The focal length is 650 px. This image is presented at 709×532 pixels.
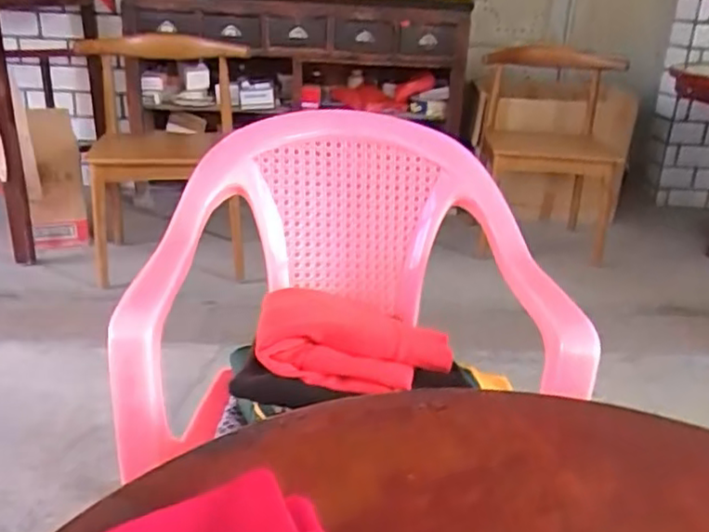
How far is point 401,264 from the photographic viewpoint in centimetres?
100.2

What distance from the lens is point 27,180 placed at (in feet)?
6.436

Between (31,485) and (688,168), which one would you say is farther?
(688,168)

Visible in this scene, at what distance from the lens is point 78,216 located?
6.879ft

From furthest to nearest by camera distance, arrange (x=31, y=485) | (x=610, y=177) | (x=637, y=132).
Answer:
(x=637, y=132), (x=610, y=177), (x=31, y=485)

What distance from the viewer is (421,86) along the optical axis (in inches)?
94.27

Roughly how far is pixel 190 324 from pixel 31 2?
4.151 ft

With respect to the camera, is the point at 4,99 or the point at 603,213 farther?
the point at 603,213

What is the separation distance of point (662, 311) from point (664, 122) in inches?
38.84

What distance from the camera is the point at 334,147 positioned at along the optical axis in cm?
97.9

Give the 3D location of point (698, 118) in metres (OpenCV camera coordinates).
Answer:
(1.315, -0.563, 2.489)

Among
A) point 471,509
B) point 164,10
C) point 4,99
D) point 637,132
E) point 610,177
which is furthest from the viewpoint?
point 637,132

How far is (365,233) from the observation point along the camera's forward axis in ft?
3.285

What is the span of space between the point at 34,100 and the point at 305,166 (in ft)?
6.630

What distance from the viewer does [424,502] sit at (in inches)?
20.06

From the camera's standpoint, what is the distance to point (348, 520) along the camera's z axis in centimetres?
49.3

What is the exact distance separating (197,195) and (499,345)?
3.730 ft

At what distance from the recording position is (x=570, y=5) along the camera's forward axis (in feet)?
8.553

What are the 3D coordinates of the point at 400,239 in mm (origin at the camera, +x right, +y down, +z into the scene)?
(70, -40, 994)

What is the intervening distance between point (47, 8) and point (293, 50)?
0.859m

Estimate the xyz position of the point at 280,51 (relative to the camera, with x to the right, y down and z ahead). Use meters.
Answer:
(-0.265, -0.763, 2.315)

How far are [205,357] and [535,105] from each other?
4.927 feet

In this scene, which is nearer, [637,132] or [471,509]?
[471,509]
